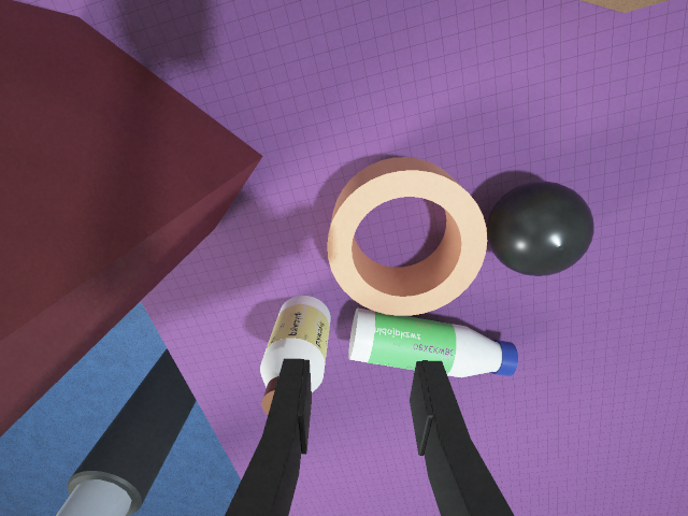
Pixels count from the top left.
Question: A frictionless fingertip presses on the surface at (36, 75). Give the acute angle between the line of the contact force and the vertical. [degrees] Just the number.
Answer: 90

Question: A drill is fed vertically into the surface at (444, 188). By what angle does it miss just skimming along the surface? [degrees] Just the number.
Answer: 90

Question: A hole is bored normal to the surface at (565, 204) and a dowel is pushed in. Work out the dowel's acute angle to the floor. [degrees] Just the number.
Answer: 41

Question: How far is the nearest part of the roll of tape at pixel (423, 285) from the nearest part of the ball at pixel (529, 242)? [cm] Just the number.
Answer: 0.6

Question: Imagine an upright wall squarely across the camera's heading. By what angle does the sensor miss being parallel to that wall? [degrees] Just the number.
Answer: 65

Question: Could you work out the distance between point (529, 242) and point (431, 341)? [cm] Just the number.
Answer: 11.3

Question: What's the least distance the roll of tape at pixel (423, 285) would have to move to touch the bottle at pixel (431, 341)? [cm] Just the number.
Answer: 1.9

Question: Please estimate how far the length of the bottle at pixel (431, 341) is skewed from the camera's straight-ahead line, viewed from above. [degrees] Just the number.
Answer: 85

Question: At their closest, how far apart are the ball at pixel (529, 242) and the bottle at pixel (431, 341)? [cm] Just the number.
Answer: 6.9

